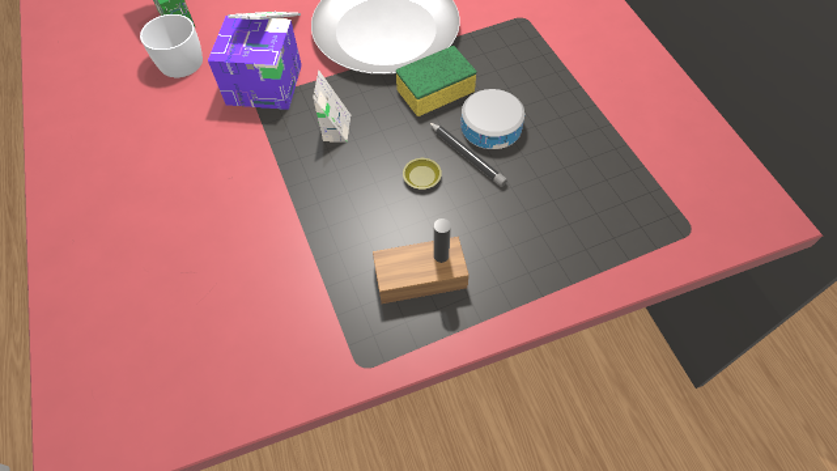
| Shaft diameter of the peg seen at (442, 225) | 1.8 centimetres |
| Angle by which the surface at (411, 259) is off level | 0° |
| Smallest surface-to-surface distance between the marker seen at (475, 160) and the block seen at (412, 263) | 10.9 centimetres |
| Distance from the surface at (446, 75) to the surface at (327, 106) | 17.4 centimetres |
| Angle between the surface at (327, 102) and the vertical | 21° |
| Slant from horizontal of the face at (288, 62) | 90° |
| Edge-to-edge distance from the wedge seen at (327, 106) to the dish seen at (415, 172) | 9.5 centimetres |
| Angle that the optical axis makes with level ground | 59° |
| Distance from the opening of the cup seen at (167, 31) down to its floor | 5.2 centimetres |
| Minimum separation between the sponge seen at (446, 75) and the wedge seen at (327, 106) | 7.9 centimetres |
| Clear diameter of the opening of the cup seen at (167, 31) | 7.2 centimetres |
